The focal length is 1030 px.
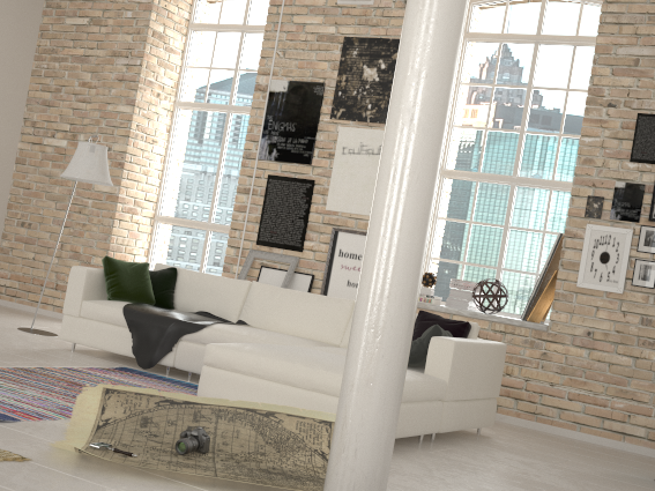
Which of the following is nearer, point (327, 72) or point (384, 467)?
point (384, 467)

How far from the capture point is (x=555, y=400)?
27.4ft

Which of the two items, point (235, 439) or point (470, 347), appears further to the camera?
point (470, 347)

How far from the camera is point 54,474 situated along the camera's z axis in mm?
3951

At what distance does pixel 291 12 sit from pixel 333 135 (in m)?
1.34

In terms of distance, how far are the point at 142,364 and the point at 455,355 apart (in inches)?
95.8

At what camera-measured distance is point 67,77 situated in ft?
36.6

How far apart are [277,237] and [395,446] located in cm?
381

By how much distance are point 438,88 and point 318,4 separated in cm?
609

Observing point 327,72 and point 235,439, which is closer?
point 235,439

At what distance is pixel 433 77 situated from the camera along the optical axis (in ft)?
12.9

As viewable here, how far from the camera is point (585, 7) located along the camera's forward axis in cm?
928

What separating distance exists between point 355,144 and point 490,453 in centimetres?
366

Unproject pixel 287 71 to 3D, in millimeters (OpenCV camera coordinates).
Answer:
(-390, -1671, 9843)

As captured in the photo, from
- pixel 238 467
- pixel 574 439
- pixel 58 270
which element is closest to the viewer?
pixel 238 467

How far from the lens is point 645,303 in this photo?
26.6 feet

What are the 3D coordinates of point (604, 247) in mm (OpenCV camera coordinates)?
(2200, 17, 8283)

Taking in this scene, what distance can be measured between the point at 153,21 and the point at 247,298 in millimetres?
3932

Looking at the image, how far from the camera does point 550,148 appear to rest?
30.5ft

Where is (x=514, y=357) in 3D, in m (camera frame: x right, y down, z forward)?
(1.53, 0.92, 8.53)

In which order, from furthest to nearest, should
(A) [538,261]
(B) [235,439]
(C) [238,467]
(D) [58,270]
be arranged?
1. (D) [58,270]
2. (A) [538,261]
3. (B) [235,439]
4. (C) [238,467]

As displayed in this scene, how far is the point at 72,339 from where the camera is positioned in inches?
315

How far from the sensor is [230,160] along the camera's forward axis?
10875 mm
